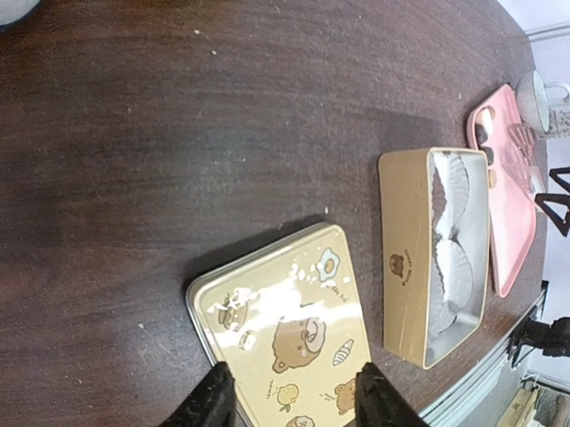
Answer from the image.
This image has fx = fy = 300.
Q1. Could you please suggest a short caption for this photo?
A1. Open tin and its lid on a table

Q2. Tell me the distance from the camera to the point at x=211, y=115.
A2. 16.9 cm

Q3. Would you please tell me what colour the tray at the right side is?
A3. The tray is pink.

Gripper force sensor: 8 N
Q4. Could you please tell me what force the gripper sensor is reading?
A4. 8 N

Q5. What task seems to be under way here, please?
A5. Opening or closing a tin

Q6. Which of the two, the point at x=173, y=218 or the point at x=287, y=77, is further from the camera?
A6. the point at x=287, y=77

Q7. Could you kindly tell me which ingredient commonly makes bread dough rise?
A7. Yeast

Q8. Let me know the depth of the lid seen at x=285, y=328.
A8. 19.2 cm

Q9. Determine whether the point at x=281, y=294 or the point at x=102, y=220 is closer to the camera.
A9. the point at x=102, y=220

